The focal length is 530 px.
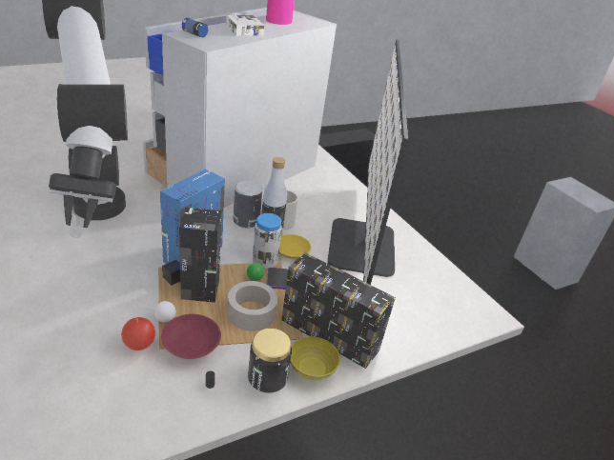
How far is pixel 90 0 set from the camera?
3.569ft

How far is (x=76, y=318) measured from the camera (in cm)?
109.5

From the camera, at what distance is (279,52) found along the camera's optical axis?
1.385m

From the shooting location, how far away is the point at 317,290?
3.493 feet

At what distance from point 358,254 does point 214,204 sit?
15.58 inches

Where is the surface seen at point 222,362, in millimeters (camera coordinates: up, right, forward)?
(-264, -168, 1055)

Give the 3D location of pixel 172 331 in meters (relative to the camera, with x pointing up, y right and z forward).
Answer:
(-0.210, -0.277, 1.081)

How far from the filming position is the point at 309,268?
108.4 cm

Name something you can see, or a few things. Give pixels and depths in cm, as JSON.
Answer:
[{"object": "ball", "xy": [255, 271], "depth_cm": 123.5}, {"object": "battery", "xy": [194, 28], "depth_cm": 126.6}, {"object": "box", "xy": [337, 309], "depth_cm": 105.7}, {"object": "jar", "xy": [269, 360], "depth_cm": 95.6}]

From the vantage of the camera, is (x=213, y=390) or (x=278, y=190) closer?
(x=213, y=390)

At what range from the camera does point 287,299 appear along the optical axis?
1126mm

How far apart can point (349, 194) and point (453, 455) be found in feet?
3.462

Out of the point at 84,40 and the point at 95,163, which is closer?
the point at 95,163

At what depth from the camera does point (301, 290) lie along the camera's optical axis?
3.573 ft

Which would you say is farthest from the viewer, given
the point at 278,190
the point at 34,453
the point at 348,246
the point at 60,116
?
the point at 348,246

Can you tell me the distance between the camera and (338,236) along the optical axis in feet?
4.725

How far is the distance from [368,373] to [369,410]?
1.078 m

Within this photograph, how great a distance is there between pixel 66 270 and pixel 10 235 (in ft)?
0.689
